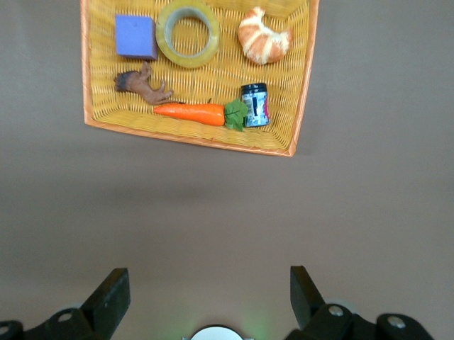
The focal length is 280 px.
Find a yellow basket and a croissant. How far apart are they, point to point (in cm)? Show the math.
Yellow basket: at (123, 112), depth ≈ 54.0 cm
Croissant: at (265, 45), depth ≈ 48.2 cm
Offset across the image ≈ 29.2 cm
Depth offset = 54.0 - 48.2 = 5.8 cm
Distance = sqrt(offset across the image^2 + depth offset^2) = sqrt(29.2^2 + 5.8^2) = 29.8 cm
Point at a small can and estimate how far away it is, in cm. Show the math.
Pixel: (254, 93)
Opposite edges: (253, 84), (257, 126)
Size in pixels = sqrt((257 - 253)^2 + (126 - 84)^2) = 42 px
Physical size ≈ 7.8 cm
Depth = focal length * physical size / size in pixels = 280 * 7.8 / 42 = 52.0 cm
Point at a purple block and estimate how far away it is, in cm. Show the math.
Pixel: (135, 31)
Opposite edges: (115, 37), (154, 37)
Size in pixels = 154 - 115 = 39 px
Physical size ≈ 6.6 cm
Depth = focal length * physical size / size in pixels = 280 * 6.6 / 39 = 47.4 cm
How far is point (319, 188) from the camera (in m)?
0.60
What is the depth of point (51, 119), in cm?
55.7
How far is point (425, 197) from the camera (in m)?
0.60
